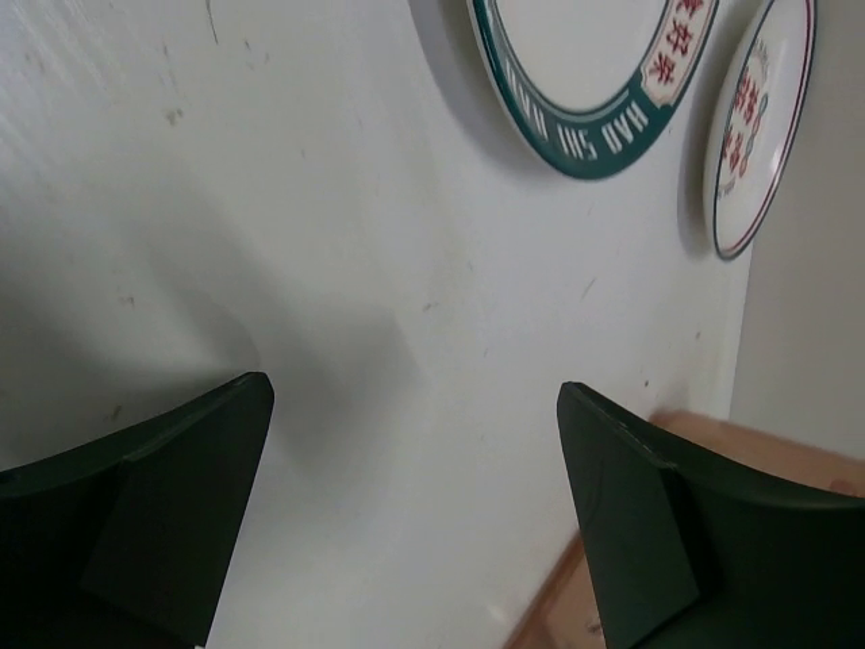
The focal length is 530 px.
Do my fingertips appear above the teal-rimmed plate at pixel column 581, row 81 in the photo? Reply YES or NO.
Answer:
NO.
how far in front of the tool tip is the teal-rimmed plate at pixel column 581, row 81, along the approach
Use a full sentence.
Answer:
The forward offset of the teal-rimmed plate at pixel column 581, row 81 from the gripper's fingertips along the gripper's axis is 14.2 centimetres.
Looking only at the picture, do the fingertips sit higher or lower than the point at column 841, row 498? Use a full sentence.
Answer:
The fingertips are higher in the picture.
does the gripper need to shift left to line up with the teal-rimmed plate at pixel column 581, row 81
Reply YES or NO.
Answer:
NO
